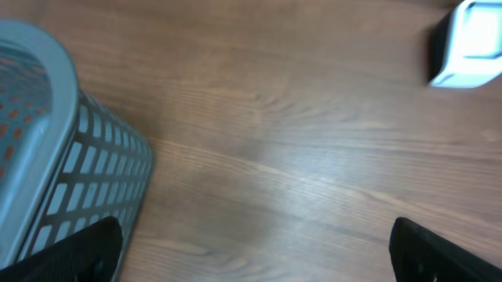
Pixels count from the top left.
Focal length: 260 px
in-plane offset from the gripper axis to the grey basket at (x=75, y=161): Left: 15.5 cm, down: 4.1 cm.
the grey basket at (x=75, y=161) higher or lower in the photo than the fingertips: Higher.
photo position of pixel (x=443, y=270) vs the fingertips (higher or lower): Lower.
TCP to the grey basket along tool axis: 12.1 cm.
